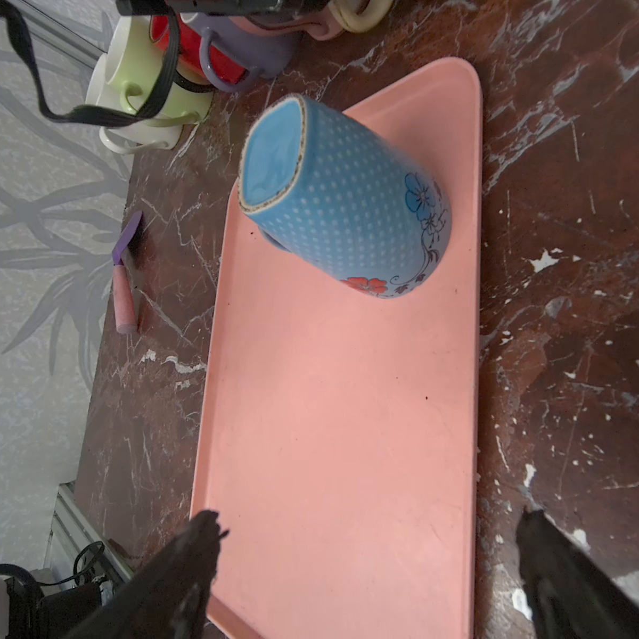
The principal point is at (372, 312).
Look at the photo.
Relative to the gripper's fingertips, what are the x, y and z of the mug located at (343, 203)? Camera axes x right, y down, z forward; units centimeters.
-0.8, -10.1, 6.9

